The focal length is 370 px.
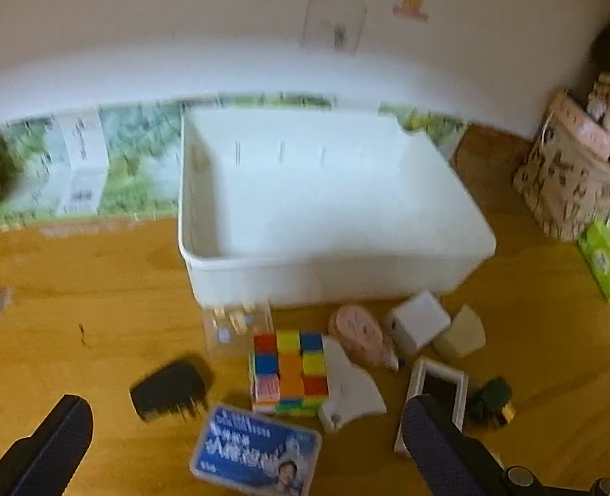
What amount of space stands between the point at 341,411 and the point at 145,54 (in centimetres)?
42.6

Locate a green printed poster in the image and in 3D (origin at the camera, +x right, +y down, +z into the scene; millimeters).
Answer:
(134, 166), at (-228, -118, 463)

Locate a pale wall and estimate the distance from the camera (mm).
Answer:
[122,9], 311 mm

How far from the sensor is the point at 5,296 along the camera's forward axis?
303mm

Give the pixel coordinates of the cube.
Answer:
[290,374]

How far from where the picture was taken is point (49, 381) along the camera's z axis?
0.260 meters

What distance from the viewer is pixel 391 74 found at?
17.64 inches

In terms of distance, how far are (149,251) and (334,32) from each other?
1.103 feet

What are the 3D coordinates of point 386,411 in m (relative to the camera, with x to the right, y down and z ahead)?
(0.074, 0.138, 0.294)

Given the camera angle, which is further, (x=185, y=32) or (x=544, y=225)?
(x=544, y=225)

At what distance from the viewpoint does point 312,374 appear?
0.265 metres

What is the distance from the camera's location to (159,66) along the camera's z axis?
0.378 meters

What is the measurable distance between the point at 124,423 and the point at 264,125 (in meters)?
0.377

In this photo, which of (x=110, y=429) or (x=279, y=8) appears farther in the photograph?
(x=279, y=8)

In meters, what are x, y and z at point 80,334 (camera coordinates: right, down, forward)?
(-0.212, 0.079, 0.298)

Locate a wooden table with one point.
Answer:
(14, 432)

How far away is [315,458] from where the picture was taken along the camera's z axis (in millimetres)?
243

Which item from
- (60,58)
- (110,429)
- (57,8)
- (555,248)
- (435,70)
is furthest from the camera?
(555,248)

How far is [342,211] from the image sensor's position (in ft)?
1.533

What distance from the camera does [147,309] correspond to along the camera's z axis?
0.331 meters

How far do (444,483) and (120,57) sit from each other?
0.467 m
